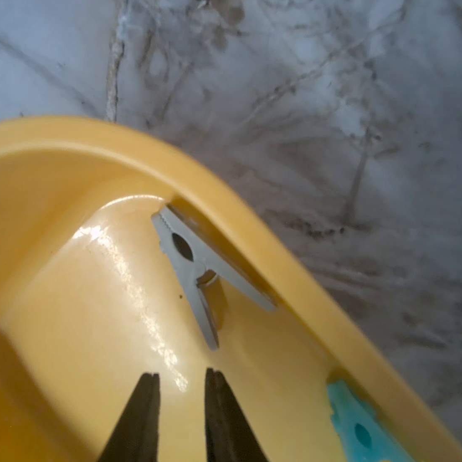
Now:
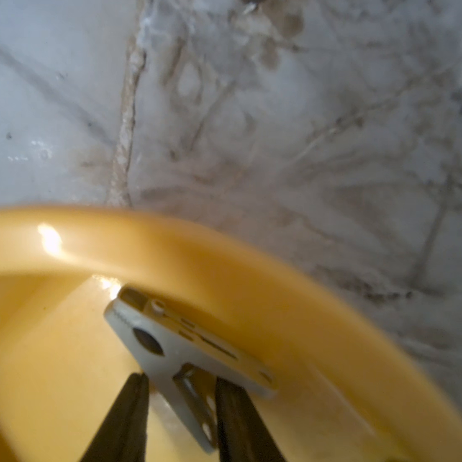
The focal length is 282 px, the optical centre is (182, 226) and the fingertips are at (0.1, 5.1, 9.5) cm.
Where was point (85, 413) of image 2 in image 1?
[87, 340]
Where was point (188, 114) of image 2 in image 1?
[158, 90]
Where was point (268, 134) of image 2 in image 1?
[221, 103]
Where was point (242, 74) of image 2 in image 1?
[199, 56]
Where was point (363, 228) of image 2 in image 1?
[301, 176]
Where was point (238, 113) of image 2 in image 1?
[197, 87]
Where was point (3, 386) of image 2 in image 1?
[21, 319]
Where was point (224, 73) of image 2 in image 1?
[184, 56]
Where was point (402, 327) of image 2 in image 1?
[338, 258]
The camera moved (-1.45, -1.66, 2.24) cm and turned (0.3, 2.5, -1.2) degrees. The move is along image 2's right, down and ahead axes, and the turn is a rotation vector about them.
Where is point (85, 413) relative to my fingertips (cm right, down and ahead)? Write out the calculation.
Match in image 1: (87, 340)
Lens distortion: small
Without the rotation = (87, 340) rotated by (-0.3, -2.5, 1.2) degrees = (70, 341)
Disparity in y = 341 - 413 = -72 px
Pixels from centre = 341 - 226 = 115 px
Depth = (focal length * move down - pixels from centre * move ahead) / disparity = (282 * (-1.66) - 115 * 2.24) / (-72) = (-468.12 - 257.6) / (-72) = -725.72 / (-72) = 10.1 cm
Right of the camera ≈ -3.5 cm
Down from the camera ≈ 6.3 cm
From the fingertips = (right, down, depth) - fingertips = (-3.5, 6.3, 10.1) - (0.1, 5.1, 9.5) = (-3.6, 1.2, 0.6) cm
Would the fingertips close on that exact spot? maybe
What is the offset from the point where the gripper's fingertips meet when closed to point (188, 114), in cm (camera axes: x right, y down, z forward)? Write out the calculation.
Match in image 1: (158, 90)
Lens distortion: small
Without the rotation = (158, 90) rotated by (-0.3, -2.5, 1.2) degrees = (148, 91)
Disparity in x = 148 - 188 = -40 px
Pixels from centre = 148 - 182 = -34 px
Depth = (focal length * move right - pixels from centre * move ahead) / disparity = (282 * (-1.45) - (-34) * 2.24) / (-40) = (-408.9 - (-76.16)) / (-40) = -332.74 / (-40) = 8.3 cm
Right of the camera ≈ 0.2 cm
Down from the camera ≈ -3.1 cm
From the fingertips = (right, down, depth) - fingertips = (0.2, -3.1, 8.3) - (0.1, 5.1, 9.5) = (0.1, -8.2, -1.2) cm
Would the fingertips close on that exact spot? no
